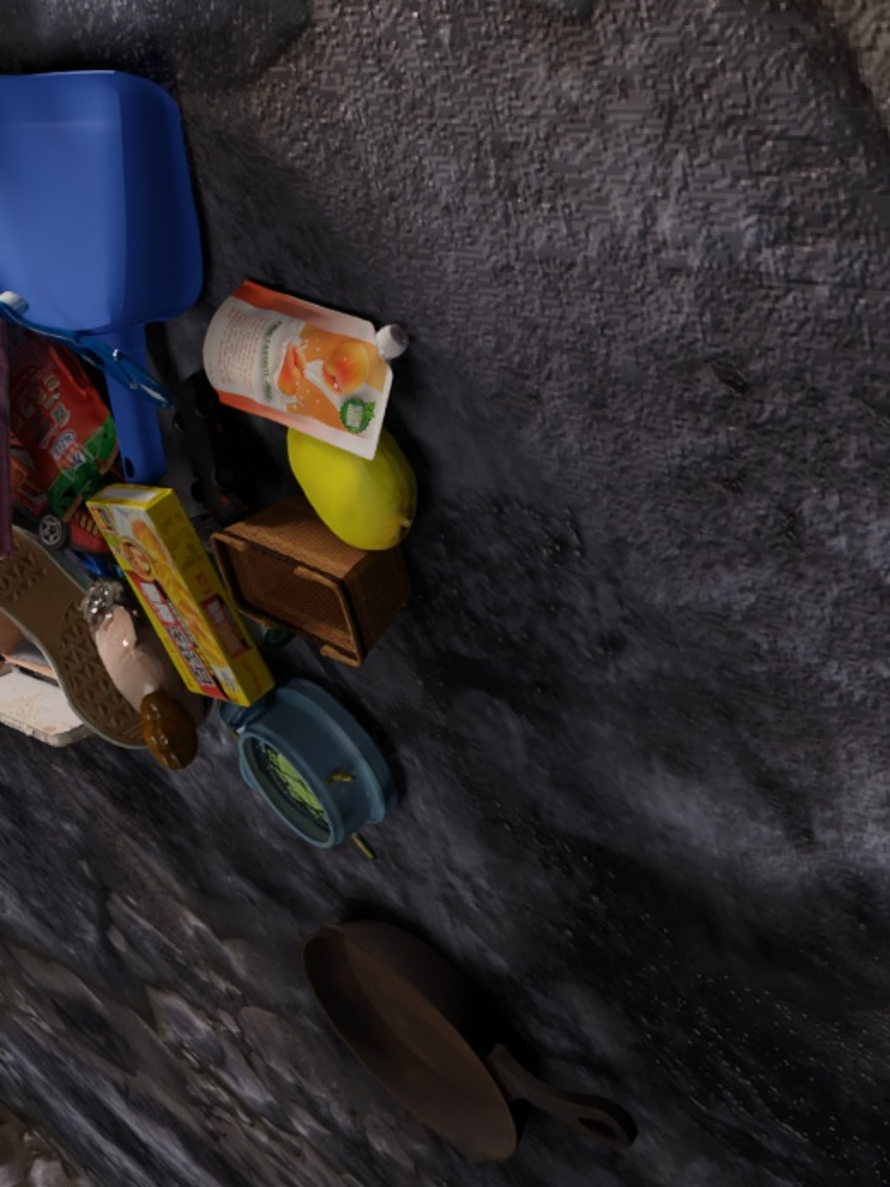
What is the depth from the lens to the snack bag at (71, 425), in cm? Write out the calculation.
Opposite edges: (59, 344), (65, 520)
Real size across the view ~ 11.8 cm
Size in the image = sqrt((65 - 59)**2 + (520 - 344)**2) = 176 px
Focal length ~ 1570 px
Depth = focal length * real size / size in the image = 1570 * 11.8 / 176 = 105.3 cm
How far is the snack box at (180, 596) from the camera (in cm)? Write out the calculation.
Opposite edges: (123, 484), (243, 708)
Real size across the view ~ 16.1 cm
Size in the image = sqrt((243 - 123)**2 + (708 - 484)**2) = 254 px
Depth = focal length * real size / size in the image = 1570 * 16.1 / 254 = 99.5 cm
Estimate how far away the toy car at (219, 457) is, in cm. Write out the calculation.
Opposite edges: (198, 372), (233, 522)
Real size across the view ~ 9.3 cm
Size in the image = sqrt((233 - 198)**2 + (522 - 372)**2) = 154 px
Depth = focal length * real size / size in the image = 1570 * 9.3 / 154 = 94.8 cm
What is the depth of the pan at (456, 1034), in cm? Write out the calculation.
Opposite edges: (354, 920), (619, 1147)
Real size across the view ~ 26.7 cm
Size in the image = sqrt((619 - 354)**2 + (1147 - 920)**2) = 349 px
Depth = focal length * real size / size in the image = 1570 * 26.7 / 349 = 120.1 cm
